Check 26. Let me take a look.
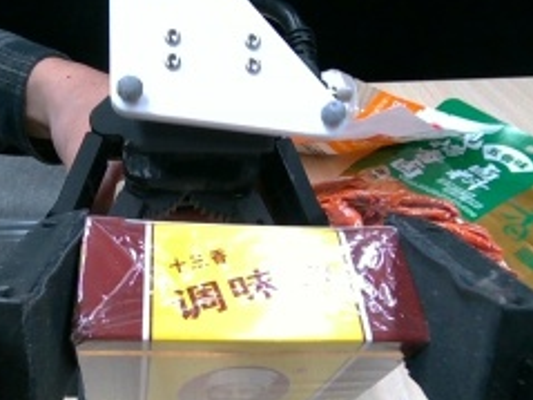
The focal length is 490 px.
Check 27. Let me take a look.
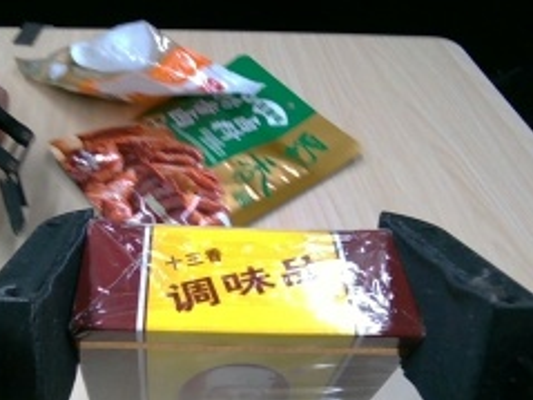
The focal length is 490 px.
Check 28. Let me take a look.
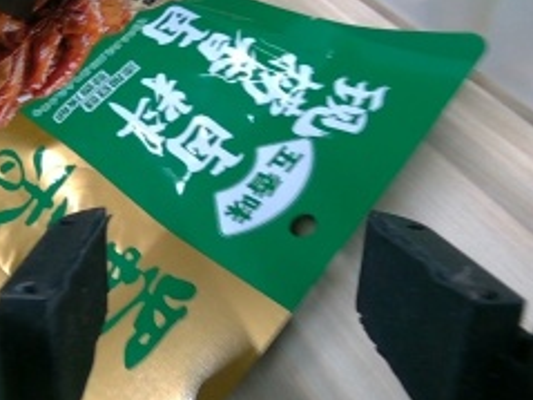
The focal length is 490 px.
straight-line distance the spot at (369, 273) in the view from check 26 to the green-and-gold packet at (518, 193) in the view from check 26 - 0.336 metres.
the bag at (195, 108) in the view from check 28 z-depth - 0.168 metres.
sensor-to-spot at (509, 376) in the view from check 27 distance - 0.074 metres.
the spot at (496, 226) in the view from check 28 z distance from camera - 0.155 metres.
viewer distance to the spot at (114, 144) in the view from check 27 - 0.398 metres.
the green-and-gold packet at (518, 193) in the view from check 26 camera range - 0.380 metres.
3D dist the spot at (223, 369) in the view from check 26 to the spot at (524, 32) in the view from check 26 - 0.898 metres.
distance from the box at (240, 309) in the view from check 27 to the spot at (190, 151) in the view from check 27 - 0.342 metres.
